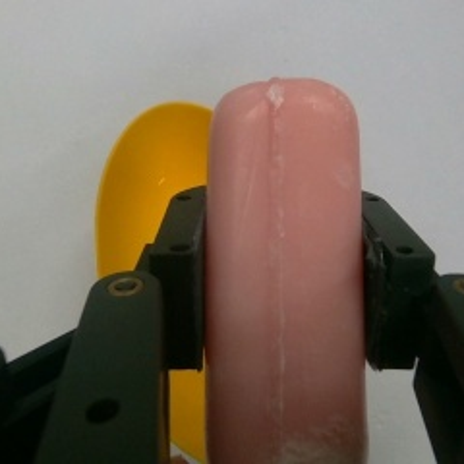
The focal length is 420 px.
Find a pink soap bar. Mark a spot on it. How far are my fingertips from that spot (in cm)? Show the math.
Where the fingertips would meet: at (285, 239), depth ≈ 11.2 cm
Pink soap bar: at (283, 248), depth ≈ 7.7 cm
Forward = object depth - fingertip depth = 7.7 - 11.2 = -3.5 cm
Right of the fingertips ≈ -0.3 cm
Down from the fingertips ≈ 0.1 cm
Distance = sqrt(forward^2 + right^2 + down^2) = sqrt((-3.5)^2 + (-0.3)^2 + 0.1^2) = 3.5 cm
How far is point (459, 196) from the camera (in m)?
0.206
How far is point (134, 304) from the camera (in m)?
0.071
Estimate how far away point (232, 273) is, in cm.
7.9
